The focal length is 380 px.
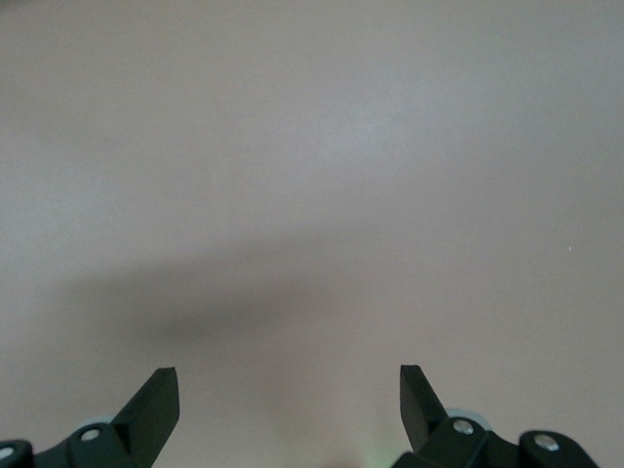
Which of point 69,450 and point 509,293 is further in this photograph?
point 509,293

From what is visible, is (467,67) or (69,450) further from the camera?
(467,67)

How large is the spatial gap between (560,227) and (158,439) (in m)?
0.670

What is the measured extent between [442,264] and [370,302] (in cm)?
13.5

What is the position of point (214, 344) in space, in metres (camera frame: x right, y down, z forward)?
(-0.170, 0.185, 0.639)

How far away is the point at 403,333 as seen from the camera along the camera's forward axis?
0.633m

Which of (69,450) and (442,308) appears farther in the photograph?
(442,308)

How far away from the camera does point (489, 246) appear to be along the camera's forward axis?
0.617m

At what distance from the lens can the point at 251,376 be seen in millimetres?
642

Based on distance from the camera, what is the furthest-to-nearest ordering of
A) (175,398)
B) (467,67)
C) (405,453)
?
(467,67), (175,398), (405,453)

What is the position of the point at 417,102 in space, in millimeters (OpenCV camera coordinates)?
(162, -208, 588)

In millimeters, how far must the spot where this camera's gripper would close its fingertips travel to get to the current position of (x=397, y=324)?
501

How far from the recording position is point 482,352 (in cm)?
63.3

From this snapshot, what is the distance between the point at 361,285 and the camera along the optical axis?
631 millimetres

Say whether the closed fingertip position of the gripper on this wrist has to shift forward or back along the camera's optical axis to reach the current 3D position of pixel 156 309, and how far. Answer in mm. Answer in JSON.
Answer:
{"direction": "forward", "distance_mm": 472}

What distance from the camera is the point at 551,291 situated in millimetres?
626

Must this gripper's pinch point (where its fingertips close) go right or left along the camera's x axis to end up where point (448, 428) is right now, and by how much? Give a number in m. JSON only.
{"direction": "right", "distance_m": 0.048}

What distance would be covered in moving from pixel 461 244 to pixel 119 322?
0.600 metres

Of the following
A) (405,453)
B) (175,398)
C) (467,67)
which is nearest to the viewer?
(405,453)

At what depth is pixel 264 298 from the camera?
63.1 centimetres

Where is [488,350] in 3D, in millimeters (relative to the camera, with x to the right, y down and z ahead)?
(294, 194, 632)

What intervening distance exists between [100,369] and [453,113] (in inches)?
28.05

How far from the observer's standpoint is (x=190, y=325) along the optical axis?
0.637m

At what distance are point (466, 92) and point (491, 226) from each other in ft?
0.712

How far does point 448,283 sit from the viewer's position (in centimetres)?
62.4

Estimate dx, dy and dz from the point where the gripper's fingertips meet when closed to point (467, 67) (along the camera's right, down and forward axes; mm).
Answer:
(248, -319, 416)

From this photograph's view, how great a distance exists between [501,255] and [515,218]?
0.064 metres
